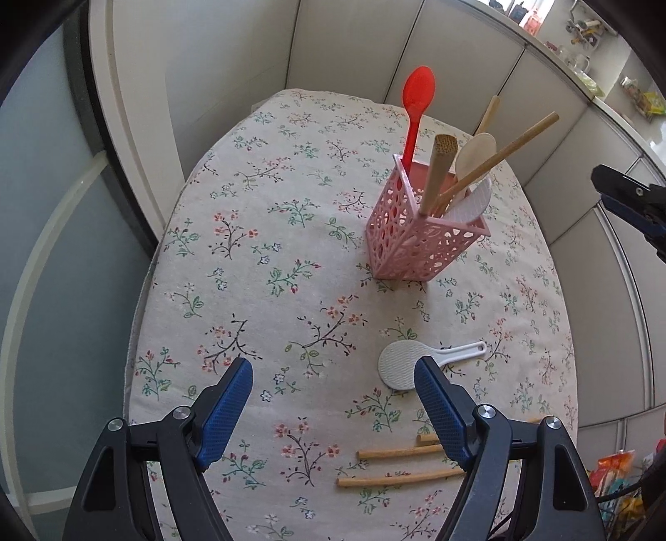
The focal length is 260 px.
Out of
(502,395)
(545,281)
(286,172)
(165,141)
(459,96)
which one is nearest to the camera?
(165,141)

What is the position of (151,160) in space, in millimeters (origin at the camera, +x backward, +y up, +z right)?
(-165, 119, -165)

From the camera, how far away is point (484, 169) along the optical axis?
17.7 centimetres

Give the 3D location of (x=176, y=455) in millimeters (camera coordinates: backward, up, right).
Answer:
(-50, -45, -44)

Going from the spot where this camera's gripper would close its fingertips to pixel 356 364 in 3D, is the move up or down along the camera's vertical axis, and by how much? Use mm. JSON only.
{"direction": "down", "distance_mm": 29}

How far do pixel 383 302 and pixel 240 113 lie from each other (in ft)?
2.14

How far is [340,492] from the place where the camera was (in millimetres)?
168

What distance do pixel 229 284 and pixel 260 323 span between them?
0.157ft

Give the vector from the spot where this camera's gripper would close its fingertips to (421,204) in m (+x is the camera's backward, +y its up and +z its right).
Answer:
(-0.016, 0.089, 0.054)

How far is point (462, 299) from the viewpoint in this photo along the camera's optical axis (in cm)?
27.5

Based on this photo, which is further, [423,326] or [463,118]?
[463,118]

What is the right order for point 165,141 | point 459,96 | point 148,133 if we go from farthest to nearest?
1. point 459,96
2. point 165,141
3. point 148,133

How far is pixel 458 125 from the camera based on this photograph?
2.663 ft

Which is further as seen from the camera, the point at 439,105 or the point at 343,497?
the point at 439,105

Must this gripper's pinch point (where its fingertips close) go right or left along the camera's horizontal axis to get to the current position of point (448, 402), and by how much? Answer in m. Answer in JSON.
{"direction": "right", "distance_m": 0.040}

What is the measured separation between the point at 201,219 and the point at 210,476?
0.808 feet

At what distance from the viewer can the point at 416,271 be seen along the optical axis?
25.0 centimetres

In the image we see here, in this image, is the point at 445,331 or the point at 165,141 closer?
the point at 165,141

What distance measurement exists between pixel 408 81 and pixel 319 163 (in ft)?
0.65

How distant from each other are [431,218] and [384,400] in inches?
6.17

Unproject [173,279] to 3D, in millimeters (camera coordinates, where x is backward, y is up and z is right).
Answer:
(-206, 12, -150)

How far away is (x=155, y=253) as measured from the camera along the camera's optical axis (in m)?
0.21

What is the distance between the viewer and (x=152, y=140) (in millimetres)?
155

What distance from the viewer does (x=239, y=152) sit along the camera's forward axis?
289mm

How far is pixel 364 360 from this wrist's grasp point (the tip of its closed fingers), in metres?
0.10

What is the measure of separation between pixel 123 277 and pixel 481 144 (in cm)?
35.5

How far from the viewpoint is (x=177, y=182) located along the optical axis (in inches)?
8.95
